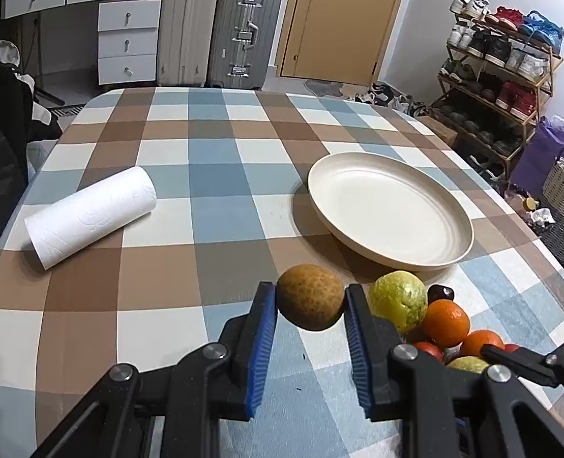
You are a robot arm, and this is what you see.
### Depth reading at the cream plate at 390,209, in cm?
about 35.1 centimetres

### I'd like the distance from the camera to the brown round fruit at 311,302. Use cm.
about 11.6 centimetres

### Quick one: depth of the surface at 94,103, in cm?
about 44.9 centimetres

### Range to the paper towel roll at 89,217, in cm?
about 22.3 centimetres

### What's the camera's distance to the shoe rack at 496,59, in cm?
about 113.7 centimetres

